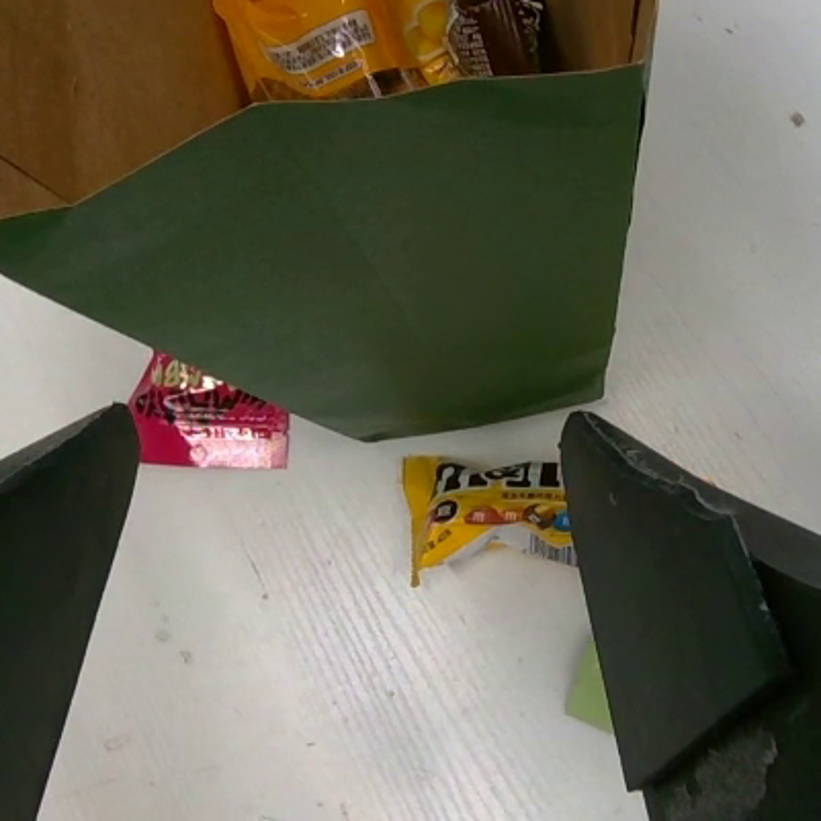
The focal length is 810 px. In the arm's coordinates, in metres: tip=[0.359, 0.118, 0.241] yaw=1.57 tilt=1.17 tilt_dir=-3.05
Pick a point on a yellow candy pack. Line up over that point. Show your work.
Yellow candy pack: pixel (465, 512)
Spot straight below the gripper: (466, 504)
Gap right in the picture ≈ 0.000 m
Gap up in the picture ≈ -0.003 m
Picture right, in the arm's axes = (cos(yaw), sin(yaw)) = (cos(1.57), sin(1.57)) = (0.001, 1.000)
Picture up, in the arm's axes = (-sin(yaw), cos(yaw)) = (-1.000, 0.001)
Move = gap right * picture right + gap up * picture up = 0.000 * (0.001, 1.000) + (-0.003) * (-1.000, 0.001) = (0.003, 0.000) m
Target = tip + move = (0.359, 0.118) + (0.003, 0.000) = (0.362, 0.118) m
Length of the move = sqrt(0.003^2 + 0.000^2) = 0.003 m
Lined up before moving (within 0.02 m)? 0.003 < 0.02, so yes
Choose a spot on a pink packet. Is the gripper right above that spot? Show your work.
Pink packet: pixel (197, 420)
Spot straight below the gripper: (466, 504)
Gap right in the picture ≈ -0.137 m
Gap up in the picture ≈ 0.046 m
Picture right, in the arm's axes = (cos(yaw), sin(yaw)) = (cos(1.57), sin(1.57)) = (0.001, 1.000)
Picture up, in the arm's axes = (-sin(yaw), cos(yaw)) = (-1.000, 0.001)
Move = gap right * picture right + gap up * picture up = -0.137 * (0.001, 1.000) + 0.046 * (-1.000, 0.001) = (-0.046, -0.137) m
Target = tip + move = (0.359, 0.118) + (-0.046, -0.137) = (0.313, -0.019) m
Length of the move = sqrt((-0.046)^2 + (-0.137)^2) = 0.145 m
Lined up (within 0.02 m)? 0.145 >= 0.02, so no
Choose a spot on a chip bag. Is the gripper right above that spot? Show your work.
Chip bag: pixel (328, 21)
Spot straight below the gripper: (466, 504)
Gap right in the picture ≈ -0.039 m
Gap up in the picture ≈ 0.177 m
Picture right, in the arm's axes = (cos(yaw), sin(yaw)) = (cos(1.57), sin(1.57)) = (0.001, 1.000)
Picture up, in the arm's axes = (-sin(yaw), cos(yaw)) = (-1.000, 0.001)
Move = gap right * picture right + gap up * picture up = -0.039 * (0.001, 1.000) + 0.177 * (-1.000, 0.001) = (-0.177, -0.039) m
Target = tip + move = (0.359, 0.118) + (-0.177, -0.039) = (0.182, 0.079) m
Length of the move = sqrt((-0.177)^2 + (-0.039)^2) = 0.181 m
Lined up (within 0.02 m)? 0.181 >= 0.02, so no
